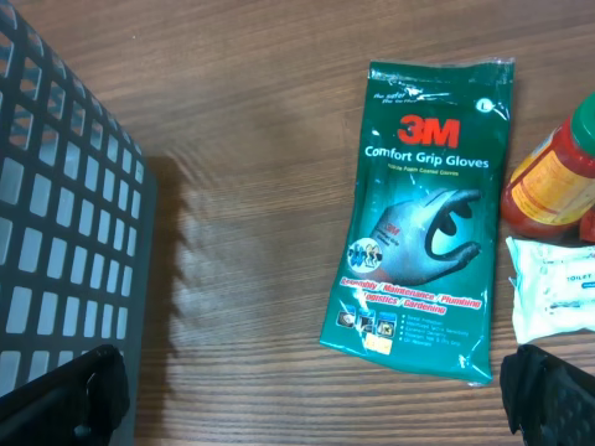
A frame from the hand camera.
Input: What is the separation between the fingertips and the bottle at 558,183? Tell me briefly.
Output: roughly 23.7cm
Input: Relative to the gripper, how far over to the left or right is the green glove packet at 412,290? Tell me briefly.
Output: Should be 7.6cm right.
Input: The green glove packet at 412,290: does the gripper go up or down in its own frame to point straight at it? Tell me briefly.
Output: You'd move down.
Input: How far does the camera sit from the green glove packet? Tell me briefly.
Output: The depth is 33.7cm.
